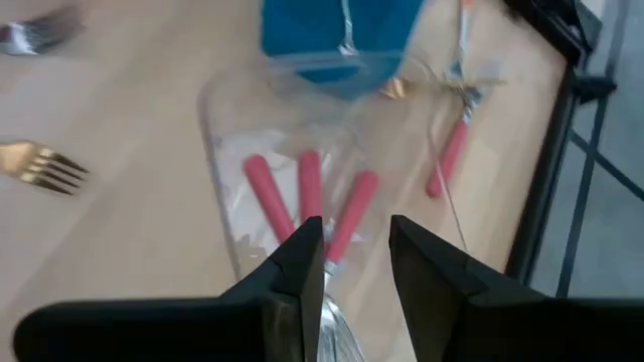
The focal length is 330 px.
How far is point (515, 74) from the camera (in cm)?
43.4
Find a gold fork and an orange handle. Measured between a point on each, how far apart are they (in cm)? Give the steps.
Gold fork: pixel (32, 164), depth ≈ 22.8 cm
Orange handle: pixel (450, 155), depth ≈ 36.7 cm
Gap across the image ≈ 34.9 cm
Depth gap = 36.7 - 22.8 = 13.9 cm
Total distance = √(gap across the image² + depth gap²) = √(34.9² + 13.9²) = 37.6 cm
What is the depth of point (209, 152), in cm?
27.7
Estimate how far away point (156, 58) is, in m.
0.275
